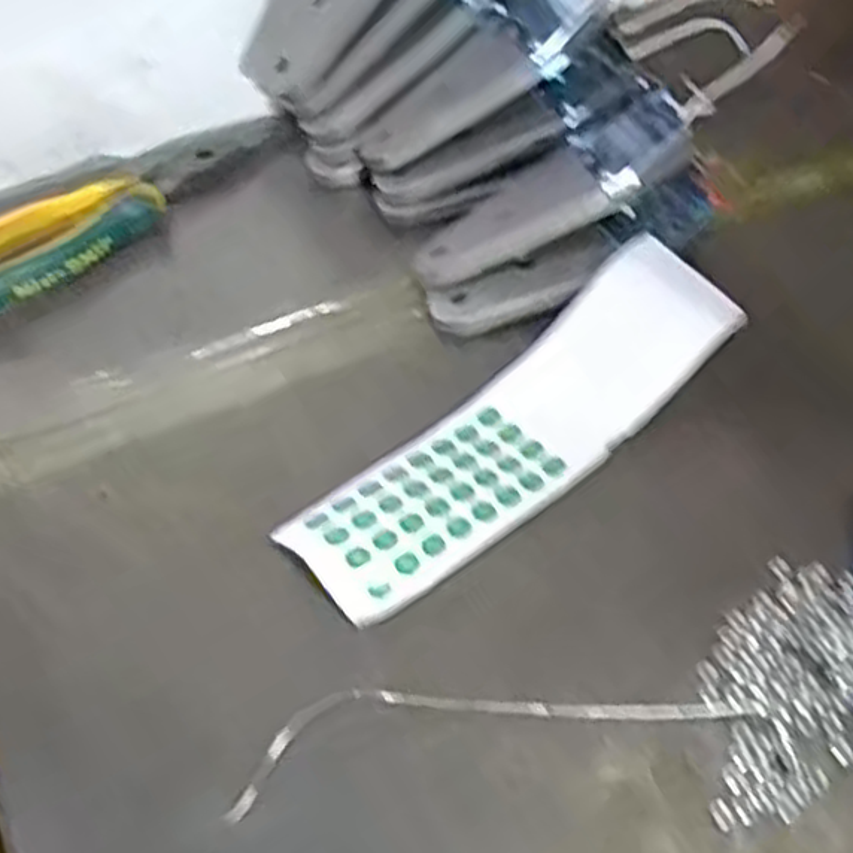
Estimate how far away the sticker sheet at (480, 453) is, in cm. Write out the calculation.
Endpoints: (324, 591), (707, 277)
Physical size ≈ 20.5 cm
Size in pixels = √((707 - 324)² + (591 - 277)²) = 495 px
Focal length ≈ 1010 px
Distance from the camera = focal length × physical size / size in pixels = 1010 × 20.5 / 495 = 41.8 cm
